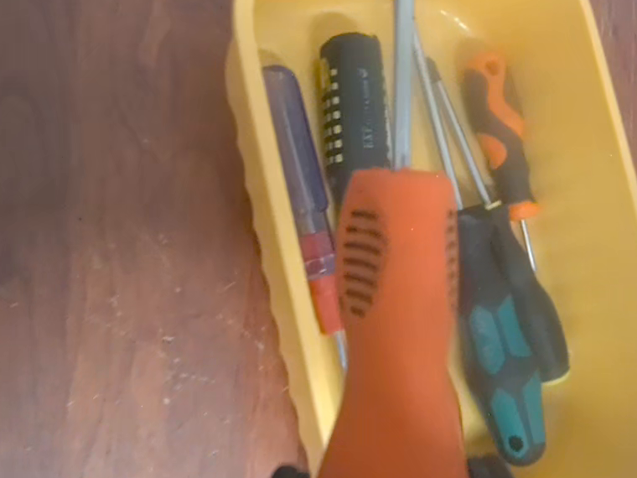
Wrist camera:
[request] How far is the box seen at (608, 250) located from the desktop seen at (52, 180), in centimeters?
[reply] Looks like 23.7 cm.
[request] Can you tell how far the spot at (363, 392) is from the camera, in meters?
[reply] Depth: 0.079 m.
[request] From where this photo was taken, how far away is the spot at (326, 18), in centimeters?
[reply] Maybe 25.0 cm.
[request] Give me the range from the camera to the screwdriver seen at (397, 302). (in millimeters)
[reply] Roughly 77 mm.
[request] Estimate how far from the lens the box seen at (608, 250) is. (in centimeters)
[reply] Approximately 25.5 cm.
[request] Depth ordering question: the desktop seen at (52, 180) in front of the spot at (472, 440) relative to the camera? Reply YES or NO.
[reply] YES.
